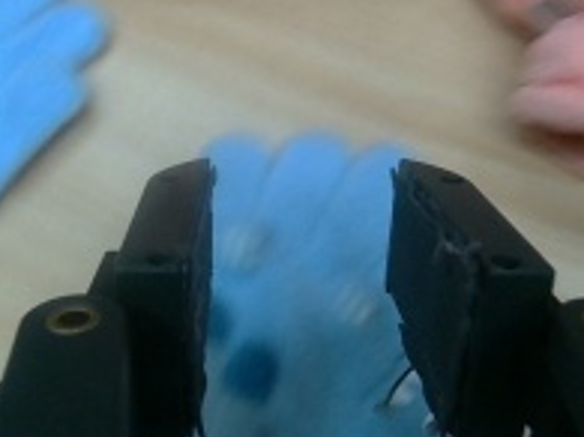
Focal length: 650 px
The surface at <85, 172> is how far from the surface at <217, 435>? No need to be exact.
3 in.
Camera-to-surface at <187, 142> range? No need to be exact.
7 in.
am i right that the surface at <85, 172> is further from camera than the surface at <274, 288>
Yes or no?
Yes.
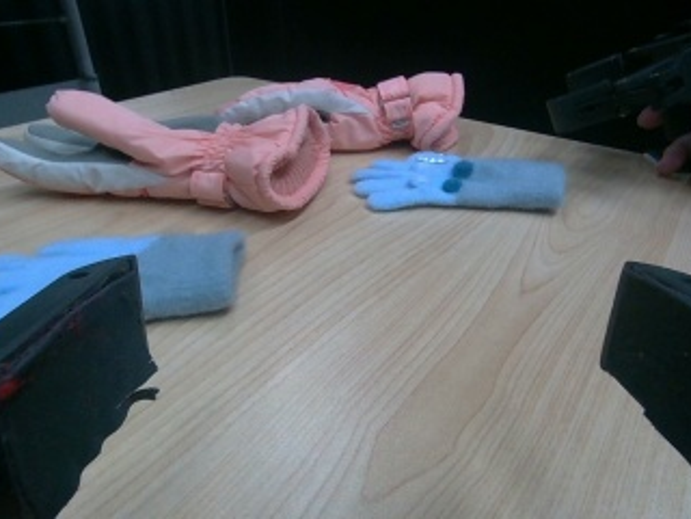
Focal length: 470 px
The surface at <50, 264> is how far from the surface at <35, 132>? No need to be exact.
5 in.
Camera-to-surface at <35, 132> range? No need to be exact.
12 in.
